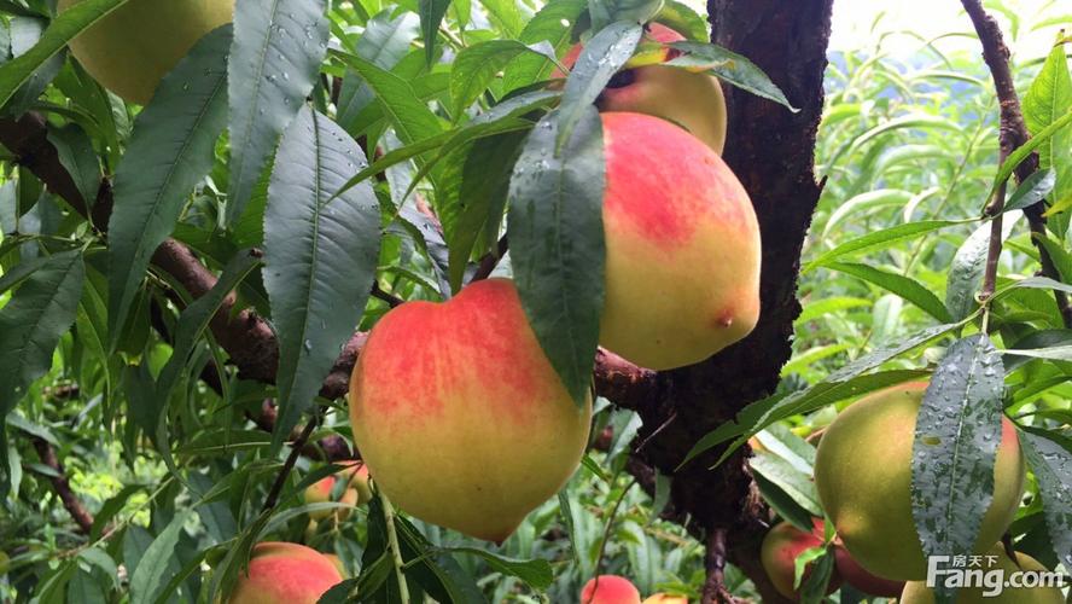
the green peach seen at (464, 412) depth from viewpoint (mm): 474
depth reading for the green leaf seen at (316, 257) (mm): 484
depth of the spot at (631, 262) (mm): 460
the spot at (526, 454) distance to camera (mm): 477
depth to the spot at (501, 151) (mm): 512
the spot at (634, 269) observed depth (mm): 460
